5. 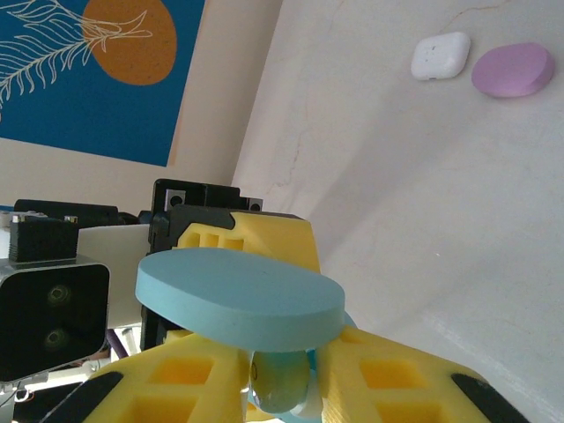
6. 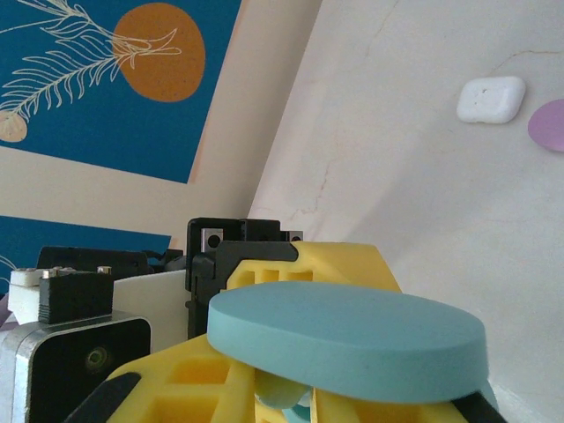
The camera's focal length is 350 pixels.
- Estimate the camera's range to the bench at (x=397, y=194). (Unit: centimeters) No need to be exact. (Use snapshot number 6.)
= 43
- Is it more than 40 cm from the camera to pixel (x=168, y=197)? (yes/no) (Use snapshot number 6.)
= Yes.
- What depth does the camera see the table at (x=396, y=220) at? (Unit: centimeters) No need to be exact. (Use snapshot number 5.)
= 40
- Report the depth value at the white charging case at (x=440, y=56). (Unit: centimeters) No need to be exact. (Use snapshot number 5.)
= 35
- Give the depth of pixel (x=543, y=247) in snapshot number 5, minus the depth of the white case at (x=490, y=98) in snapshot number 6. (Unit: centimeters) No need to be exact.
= -5
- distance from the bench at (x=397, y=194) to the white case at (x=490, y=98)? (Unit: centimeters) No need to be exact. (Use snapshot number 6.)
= 15
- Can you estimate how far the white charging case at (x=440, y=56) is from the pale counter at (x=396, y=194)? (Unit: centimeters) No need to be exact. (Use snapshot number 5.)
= 15
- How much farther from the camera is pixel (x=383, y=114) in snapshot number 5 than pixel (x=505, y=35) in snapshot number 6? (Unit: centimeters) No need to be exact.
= 8
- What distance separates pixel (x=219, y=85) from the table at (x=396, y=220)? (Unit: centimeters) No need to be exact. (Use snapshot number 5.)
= 50
